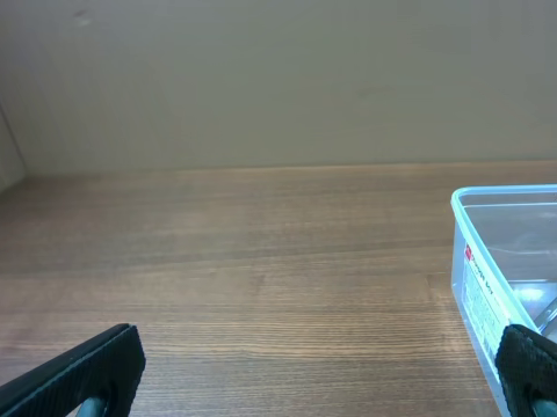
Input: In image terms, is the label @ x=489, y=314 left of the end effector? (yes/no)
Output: No
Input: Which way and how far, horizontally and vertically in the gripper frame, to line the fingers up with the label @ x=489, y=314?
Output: Right 11.0 centimeters; down 9.9 centimeters
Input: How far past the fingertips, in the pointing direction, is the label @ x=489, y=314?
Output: Approx. 12.2 centimeters
